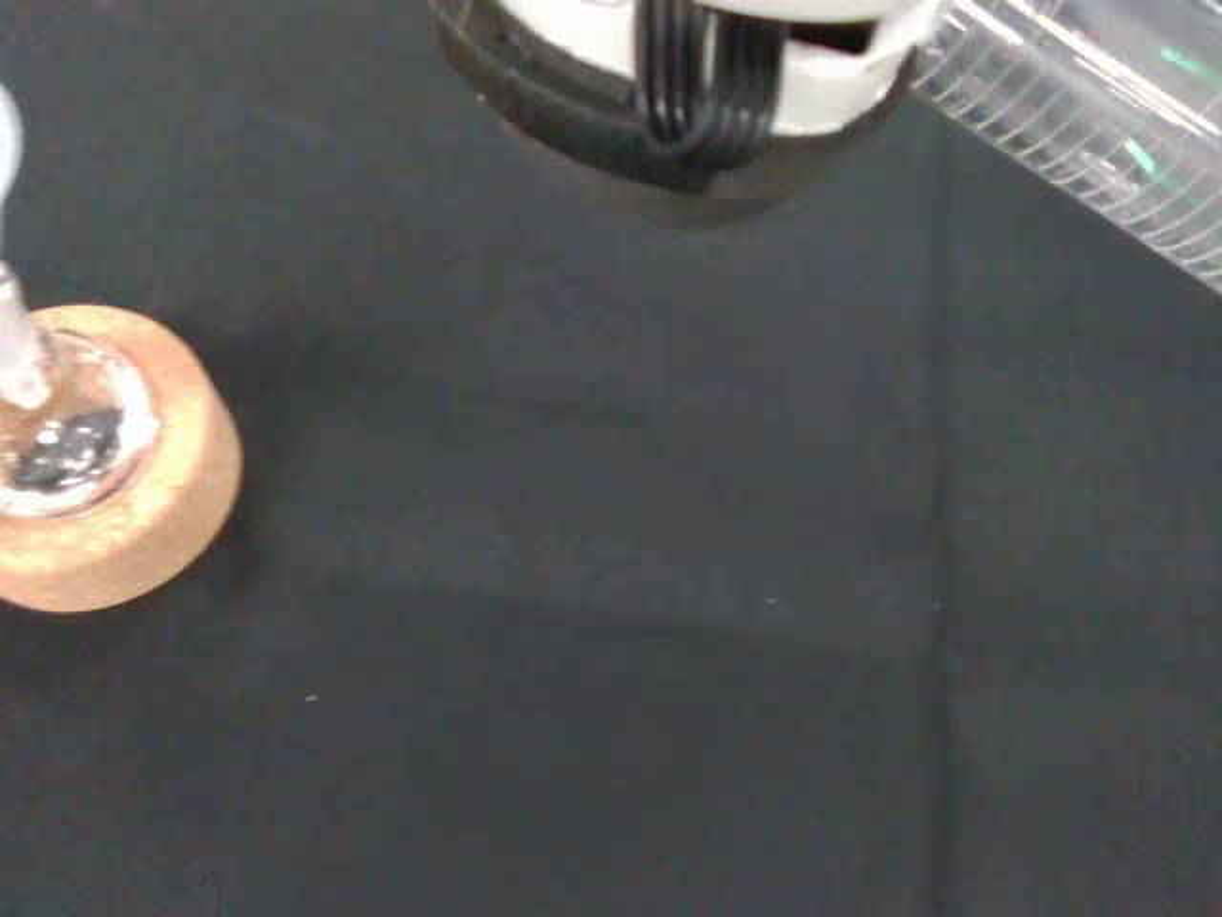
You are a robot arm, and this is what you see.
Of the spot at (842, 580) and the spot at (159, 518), the spot at (159, 518) is higher.
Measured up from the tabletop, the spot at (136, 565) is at 1.6cm.
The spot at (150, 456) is 3.1cm above the tabletop.
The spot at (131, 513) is 3.0cm above the tabletop.
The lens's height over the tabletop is 30.7cm.
